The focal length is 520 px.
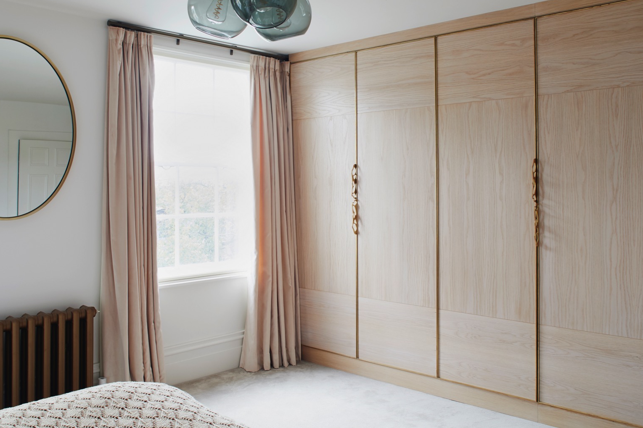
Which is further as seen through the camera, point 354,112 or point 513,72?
point 354,112

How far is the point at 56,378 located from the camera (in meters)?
3.15

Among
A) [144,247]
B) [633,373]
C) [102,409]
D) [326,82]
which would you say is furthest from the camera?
[326,82]

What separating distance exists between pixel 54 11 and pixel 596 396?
13.3ft

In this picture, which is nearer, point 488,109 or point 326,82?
point 488,109

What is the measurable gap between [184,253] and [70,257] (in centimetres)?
91

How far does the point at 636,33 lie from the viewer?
2854 mm

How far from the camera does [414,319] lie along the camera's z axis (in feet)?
12.5

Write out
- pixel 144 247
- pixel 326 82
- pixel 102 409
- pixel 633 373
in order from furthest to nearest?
1. pixel 326 82
2. pixel 144 247
3. pixel 633 373
4. pixel 102 409

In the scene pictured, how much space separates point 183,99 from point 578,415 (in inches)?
136

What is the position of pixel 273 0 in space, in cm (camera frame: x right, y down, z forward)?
(-15, -69, 164)

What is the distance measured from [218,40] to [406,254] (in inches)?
85.7

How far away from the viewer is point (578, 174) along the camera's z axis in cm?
309

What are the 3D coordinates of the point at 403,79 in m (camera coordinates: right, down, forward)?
(0.61, -1.01, 3.81)

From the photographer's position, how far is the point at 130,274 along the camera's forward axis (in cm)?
353

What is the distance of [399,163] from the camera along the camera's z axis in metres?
3.85

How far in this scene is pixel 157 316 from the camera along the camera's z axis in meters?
3.65

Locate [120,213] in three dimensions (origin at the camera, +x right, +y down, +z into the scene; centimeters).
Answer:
(-135, -1, 347)

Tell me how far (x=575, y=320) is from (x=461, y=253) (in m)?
0.80

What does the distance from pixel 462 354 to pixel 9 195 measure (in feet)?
10.1

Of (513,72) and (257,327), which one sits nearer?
(513,72)

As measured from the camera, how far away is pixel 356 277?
13.6ft

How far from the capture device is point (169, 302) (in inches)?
153
